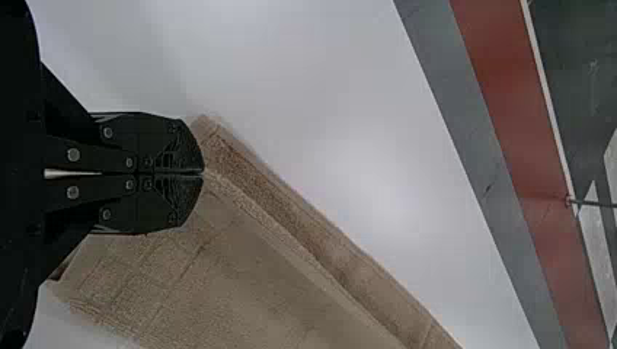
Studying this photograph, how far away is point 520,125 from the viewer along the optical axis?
233.3cm

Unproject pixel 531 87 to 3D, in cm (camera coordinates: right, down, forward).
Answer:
(173.4, -66.4, 242.4)

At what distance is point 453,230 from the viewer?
462 millimetres

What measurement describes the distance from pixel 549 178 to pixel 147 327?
3.293 meters

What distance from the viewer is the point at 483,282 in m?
0.519

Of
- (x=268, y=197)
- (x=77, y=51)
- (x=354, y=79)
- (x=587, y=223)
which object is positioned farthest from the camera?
(x=587, y=223)

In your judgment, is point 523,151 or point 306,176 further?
point 523,151

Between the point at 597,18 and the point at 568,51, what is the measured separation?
85.4 cm

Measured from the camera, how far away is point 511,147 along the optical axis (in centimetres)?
226.7

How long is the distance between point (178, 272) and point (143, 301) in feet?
0.097

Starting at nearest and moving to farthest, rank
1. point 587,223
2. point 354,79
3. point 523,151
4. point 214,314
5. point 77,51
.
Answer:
point 77,51 < point 214,314 < point 354,79 < point 523,151 < point 587,223

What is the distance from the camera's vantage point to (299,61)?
306 mm

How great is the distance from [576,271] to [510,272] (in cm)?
150.4

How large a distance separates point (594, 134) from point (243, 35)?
14.170 ft

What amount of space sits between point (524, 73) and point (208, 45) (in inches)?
108.85

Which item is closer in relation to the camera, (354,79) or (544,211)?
(354,79)

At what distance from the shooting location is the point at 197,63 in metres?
0.253

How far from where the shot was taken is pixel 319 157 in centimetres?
32.3

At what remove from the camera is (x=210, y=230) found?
0.246m

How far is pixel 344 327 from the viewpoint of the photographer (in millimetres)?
321

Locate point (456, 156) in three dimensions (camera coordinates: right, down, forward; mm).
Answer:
(215, -25, 459)

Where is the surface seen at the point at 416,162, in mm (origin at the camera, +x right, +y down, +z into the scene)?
(141, -14, 410)
